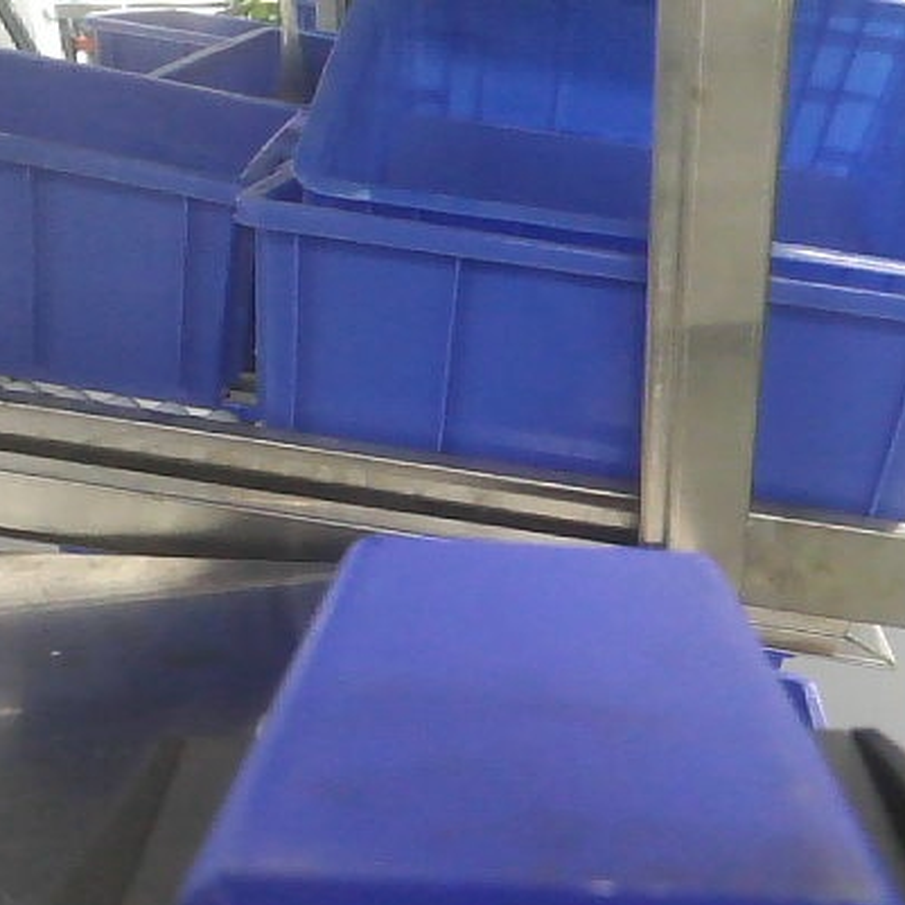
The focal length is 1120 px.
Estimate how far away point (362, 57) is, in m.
0.787
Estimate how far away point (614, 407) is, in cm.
71.5
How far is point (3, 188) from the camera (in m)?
0.730
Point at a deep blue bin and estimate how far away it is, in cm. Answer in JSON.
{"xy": [536, 836], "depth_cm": 7.3}
